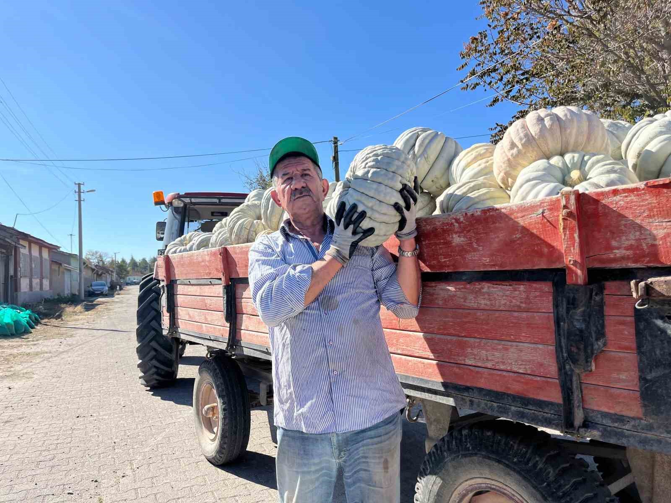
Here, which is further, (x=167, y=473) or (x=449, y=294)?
(x=167, y=473)

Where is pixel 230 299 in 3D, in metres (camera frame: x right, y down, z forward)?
(-0.84, 0.38, 3.70)

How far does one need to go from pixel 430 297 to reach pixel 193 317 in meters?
3.09

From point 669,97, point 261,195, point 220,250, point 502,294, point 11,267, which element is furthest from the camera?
point 11,267

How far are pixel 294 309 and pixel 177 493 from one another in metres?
2.82

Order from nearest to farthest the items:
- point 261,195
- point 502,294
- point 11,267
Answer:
point 502,294
point 261,195
point 11,267

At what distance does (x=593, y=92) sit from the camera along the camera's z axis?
1108cm

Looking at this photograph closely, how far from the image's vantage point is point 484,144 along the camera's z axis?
3.17 m

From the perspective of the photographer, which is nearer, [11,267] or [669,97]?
[669,97]

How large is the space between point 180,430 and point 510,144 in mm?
4663

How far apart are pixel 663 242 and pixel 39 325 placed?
21446mm

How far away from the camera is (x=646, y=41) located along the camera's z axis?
927 centimetres

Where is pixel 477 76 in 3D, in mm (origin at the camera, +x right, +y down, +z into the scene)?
(3845, -4717, 12586)

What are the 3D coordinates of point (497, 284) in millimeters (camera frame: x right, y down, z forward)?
(653, 133, 1883)

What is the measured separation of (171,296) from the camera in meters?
5.14

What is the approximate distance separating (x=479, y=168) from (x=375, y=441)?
180cm

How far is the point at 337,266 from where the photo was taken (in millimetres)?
2027

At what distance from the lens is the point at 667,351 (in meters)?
1.40

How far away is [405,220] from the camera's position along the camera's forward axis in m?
2.03

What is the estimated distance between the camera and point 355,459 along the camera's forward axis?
2.08m

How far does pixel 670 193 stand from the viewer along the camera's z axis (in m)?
1.41

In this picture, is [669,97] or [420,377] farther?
[669,97]

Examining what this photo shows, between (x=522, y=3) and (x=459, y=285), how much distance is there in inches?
443
